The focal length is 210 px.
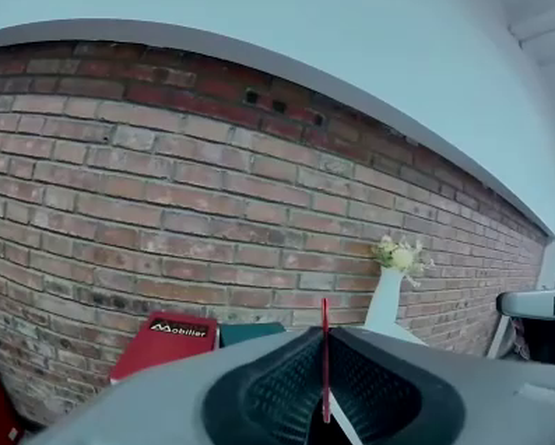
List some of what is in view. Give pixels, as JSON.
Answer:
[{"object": "thin red strip", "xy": [323, 349]}]

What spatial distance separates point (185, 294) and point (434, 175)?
3.137 feet

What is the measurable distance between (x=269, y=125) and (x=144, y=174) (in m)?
0.34

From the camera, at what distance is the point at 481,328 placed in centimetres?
92.2

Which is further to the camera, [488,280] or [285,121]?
[488,280]

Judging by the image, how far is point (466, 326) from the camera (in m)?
0.86

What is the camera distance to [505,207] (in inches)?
34.20

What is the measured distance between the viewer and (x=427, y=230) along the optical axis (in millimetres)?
700

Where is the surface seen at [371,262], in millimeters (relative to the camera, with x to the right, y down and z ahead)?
(310, 135, 649)

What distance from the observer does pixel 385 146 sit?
0.63 m

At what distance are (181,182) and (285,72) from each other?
37.1 centimetres

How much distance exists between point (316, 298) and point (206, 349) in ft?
1.13

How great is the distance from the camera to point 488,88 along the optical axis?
0.57 m

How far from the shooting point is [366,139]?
60.9 cm

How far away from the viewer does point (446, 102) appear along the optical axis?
1.672 ft

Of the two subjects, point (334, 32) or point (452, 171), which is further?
point (452, 171)

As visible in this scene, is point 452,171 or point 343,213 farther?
point 452,171

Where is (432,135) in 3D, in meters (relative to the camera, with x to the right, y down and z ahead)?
(0.472, -0.283, 0.521)
